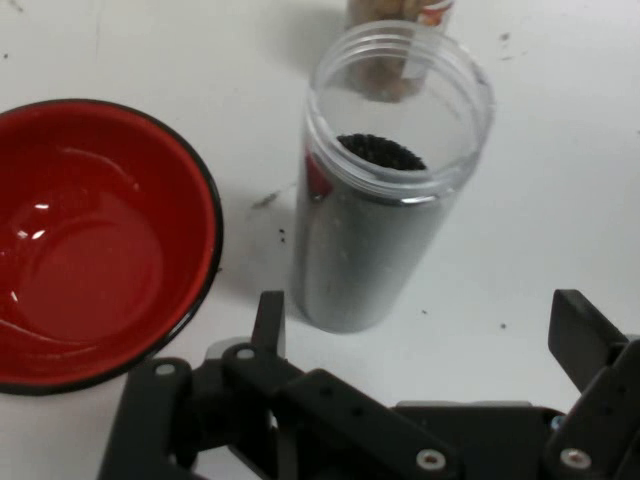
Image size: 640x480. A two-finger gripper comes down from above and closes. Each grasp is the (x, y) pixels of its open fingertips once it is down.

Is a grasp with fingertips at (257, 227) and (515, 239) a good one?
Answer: No

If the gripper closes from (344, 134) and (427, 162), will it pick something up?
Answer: No

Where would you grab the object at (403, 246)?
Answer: [[277, 115], [497, 181]]

